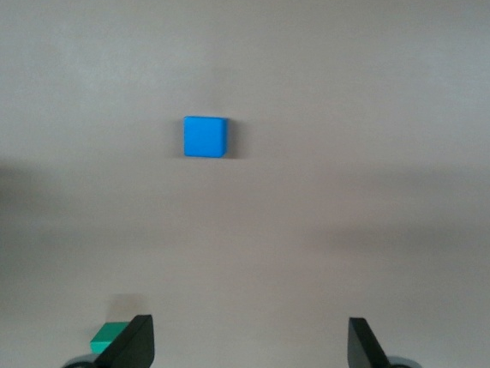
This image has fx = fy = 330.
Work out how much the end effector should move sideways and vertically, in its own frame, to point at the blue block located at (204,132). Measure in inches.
left: 3.0 inches, up: 4.7 inches

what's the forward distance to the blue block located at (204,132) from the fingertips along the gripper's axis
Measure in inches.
10.4 inches

